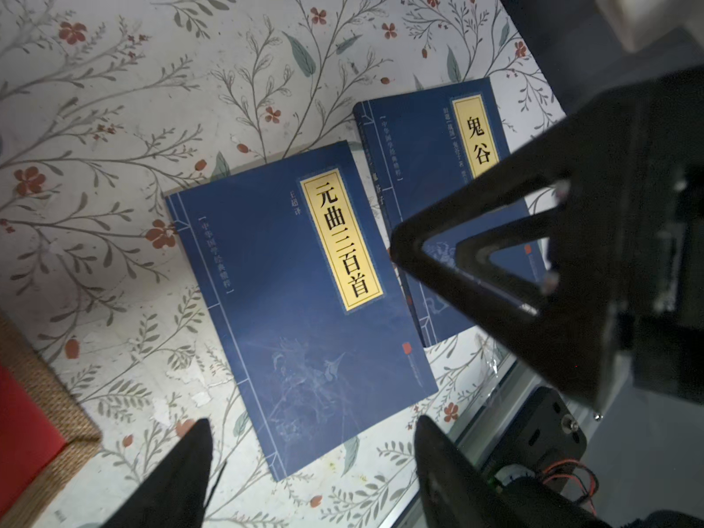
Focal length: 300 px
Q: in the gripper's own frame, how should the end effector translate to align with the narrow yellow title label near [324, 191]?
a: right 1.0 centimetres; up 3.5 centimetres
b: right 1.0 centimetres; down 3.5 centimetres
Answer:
a
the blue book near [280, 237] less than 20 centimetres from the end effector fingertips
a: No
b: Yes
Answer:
b
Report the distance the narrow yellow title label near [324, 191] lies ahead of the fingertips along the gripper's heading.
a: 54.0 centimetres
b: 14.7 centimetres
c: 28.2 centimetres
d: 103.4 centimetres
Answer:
b
